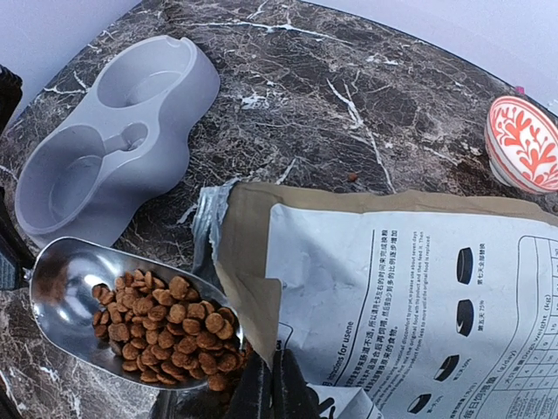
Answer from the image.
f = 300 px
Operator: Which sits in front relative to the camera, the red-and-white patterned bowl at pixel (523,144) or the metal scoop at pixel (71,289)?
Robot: The nearer one is the metal scoop.
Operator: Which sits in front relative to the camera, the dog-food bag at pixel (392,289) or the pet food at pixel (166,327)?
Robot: The nearer one is the pet food.
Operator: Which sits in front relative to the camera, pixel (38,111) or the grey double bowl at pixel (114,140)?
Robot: The nearer one is the grey double bowl at pixel (114,140).
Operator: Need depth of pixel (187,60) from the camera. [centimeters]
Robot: Around 32.4 cm.
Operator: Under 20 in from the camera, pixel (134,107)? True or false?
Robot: true
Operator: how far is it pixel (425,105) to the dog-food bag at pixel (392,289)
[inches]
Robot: Just about 10.4 in.
